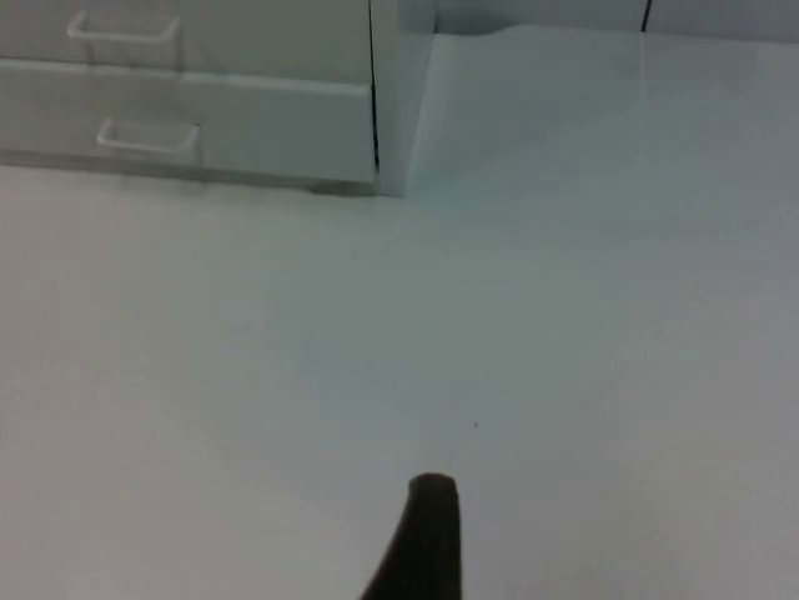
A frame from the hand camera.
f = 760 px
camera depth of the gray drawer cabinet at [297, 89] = 50 cm
